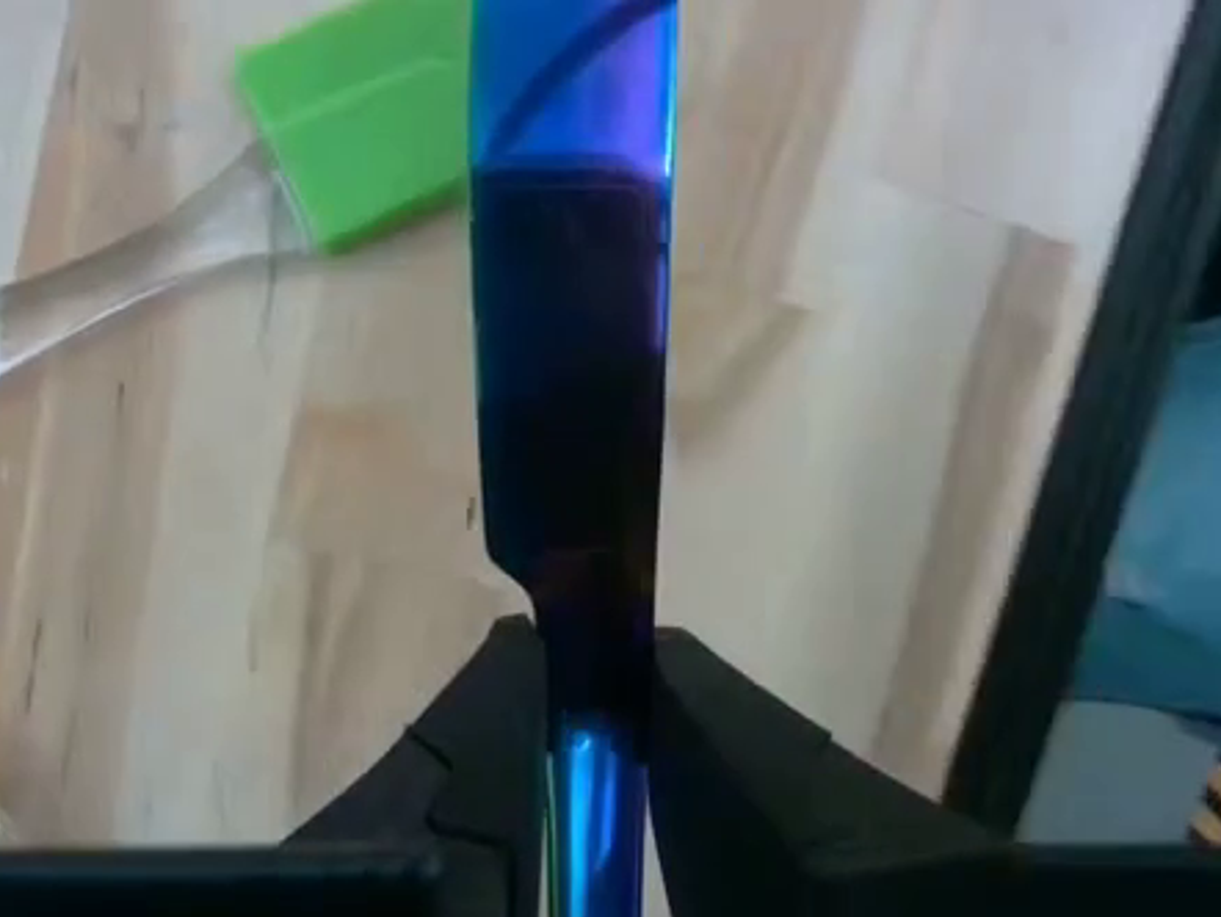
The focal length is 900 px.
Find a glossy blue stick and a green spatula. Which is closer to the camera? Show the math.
Glossy blue stick: at (573, 360), depth ≈ 8.7 cm
Green spatula: at (354, 111), depth ≈ 14.7 cm
Comparison: 8.7 < 14.7
Closer: glossy blue stick
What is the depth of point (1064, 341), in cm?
18.1
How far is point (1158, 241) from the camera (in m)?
0.180
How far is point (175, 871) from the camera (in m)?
0.035
